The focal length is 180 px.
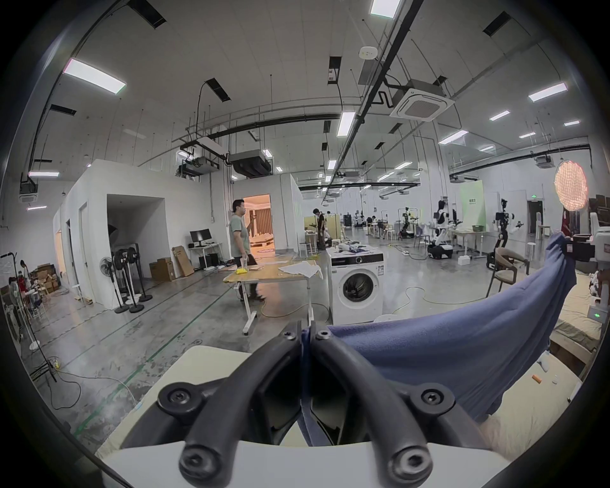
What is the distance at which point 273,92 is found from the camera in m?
4.149

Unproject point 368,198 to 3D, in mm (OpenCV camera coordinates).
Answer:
(2779, -2015, 7497)

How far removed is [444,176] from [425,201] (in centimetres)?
135.0

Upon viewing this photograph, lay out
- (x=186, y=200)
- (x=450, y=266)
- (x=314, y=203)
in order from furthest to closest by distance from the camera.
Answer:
1. (x=314, y=203)
2. (x=186, y=200)
3. (x=450, y=266)

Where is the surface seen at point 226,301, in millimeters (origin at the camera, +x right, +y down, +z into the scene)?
(-1392, 1015, 2890)

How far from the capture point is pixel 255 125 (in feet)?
12.095

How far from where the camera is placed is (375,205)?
7.484 meters

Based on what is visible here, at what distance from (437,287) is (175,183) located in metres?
7.055

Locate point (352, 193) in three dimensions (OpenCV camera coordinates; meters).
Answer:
(2.065, -2.228, 7.605)

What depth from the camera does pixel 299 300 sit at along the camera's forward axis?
110.74 inches

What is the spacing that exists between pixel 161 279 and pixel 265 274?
4.389 meters

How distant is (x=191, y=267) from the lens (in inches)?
188.28

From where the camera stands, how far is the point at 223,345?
1670mm

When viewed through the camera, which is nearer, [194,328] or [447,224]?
[194,328]

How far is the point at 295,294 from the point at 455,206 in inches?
276.97

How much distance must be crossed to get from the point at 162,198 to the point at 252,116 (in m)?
4.048

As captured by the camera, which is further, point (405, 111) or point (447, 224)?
point (447, 224)

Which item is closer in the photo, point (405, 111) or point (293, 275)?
point (293, 275)

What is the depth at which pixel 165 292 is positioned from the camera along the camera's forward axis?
3.206m

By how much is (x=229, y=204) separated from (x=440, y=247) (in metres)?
7.054

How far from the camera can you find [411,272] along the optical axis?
3433 mm

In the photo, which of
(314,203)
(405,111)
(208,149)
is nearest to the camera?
(405,111)

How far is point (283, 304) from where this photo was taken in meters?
2.733
